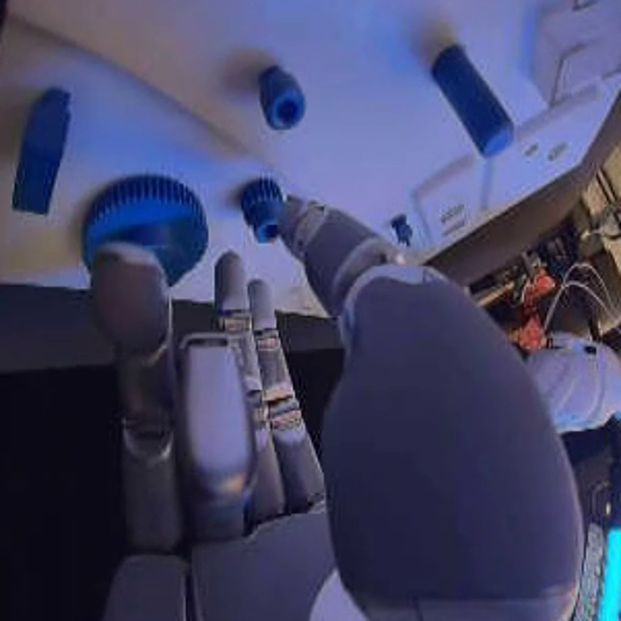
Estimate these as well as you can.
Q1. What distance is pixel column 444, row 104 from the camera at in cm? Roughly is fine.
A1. Roughly 12 centimetres from the viewpoint.

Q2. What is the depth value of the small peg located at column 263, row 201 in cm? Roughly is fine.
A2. 13 centimetres or so.

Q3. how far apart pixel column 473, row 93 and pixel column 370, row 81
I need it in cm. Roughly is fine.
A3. About 4 centimetres, straight-line.

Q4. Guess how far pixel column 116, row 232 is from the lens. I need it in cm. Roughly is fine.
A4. About 11 centimetres.

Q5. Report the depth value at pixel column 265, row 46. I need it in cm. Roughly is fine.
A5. It's roughly 8 centimetres from the lens.

